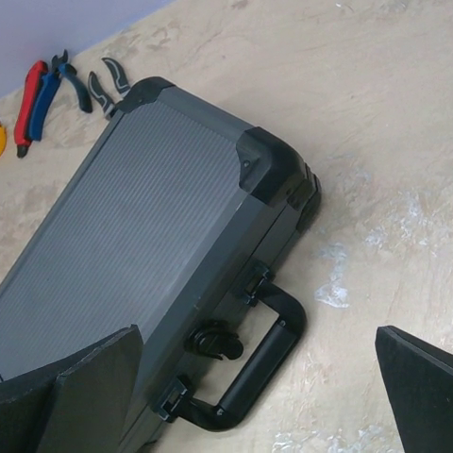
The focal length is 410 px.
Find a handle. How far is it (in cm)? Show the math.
Location: (50, 79)
Opposite edges: (34, 139), (53, 73)
Span in the image = sqrt((53 - 34)^2 + (139 - 73)^2) = 69 px
Real span: about 10.9 cm
Depth = focal length * real span / span in the image = 410 * 10.9 / 69 = 64.8 cm
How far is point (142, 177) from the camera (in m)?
0.36
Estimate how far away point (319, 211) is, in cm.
39.0
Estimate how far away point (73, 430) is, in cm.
9.1
